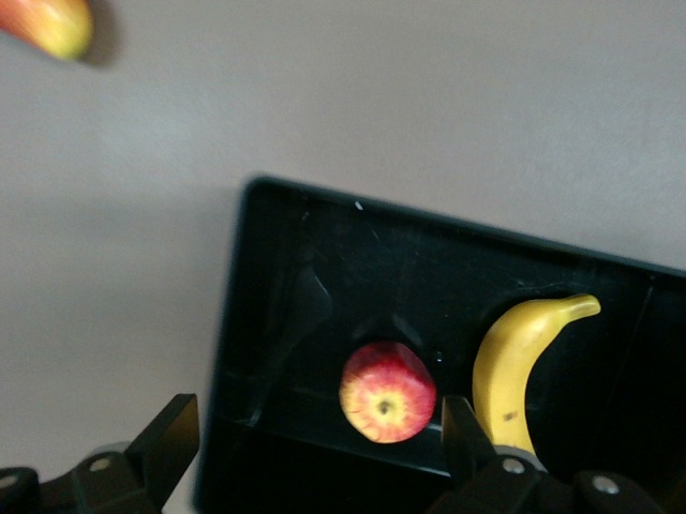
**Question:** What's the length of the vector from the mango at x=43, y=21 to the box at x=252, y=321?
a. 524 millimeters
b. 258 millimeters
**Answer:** b.

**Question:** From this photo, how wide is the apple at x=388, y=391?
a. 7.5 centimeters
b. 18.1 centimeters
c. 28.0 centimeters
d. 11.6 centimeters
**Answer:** a.

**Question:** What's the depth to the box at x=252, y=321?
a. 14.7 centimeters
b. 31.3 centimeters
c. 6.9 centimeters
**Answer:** b.

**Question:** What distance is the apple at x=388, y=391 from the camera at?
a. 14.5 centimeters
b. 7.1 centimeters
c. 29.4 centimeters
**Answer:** c.

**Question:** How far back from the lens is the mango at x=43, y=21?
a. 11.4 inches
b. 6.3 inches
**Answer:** a.

